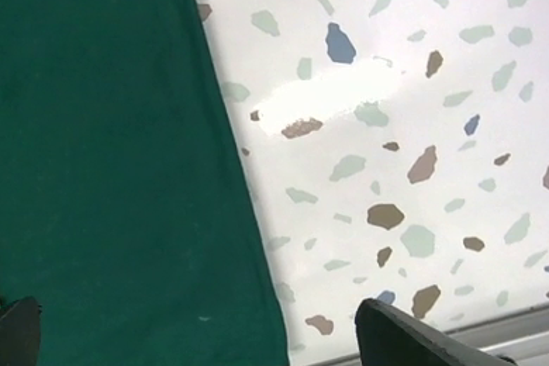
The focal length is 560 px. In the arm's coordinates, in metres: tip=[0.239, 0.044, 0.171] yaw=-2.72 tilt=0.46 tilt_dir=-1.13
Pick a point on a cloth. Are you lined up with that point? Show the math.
Cloth: pixel (33, 20)
Where the gripper would land: (203, 158)
Offset right in the image ≈ -0.082 m
Offset up in the image ≈ 0.069 m
Image right, in the arm's axes = (cos(yaw), sin(yaw)) = (cos(-2.72), sin(-2.72)) = (-0.912, -0.409)
Image up, in the arm's axes = (-sin(yaw), cos(yaw)) = (0.409, -0.912)
Move = offset right × image right + offset up × image up = -0.082 × (-0.912, -0.409) + 0.069 × (0.409, -0.912) = (0.103, -0.029) m
Target = tip + move = (0.239, 0.044) + (0.103, -0.029) = (0.342, 0.015) m
Distance to move = √(0.103² + (-0.029)²) = 0.107 m
Lined up (within 0.02 m)? 0.107 ≥ 0.02, so no
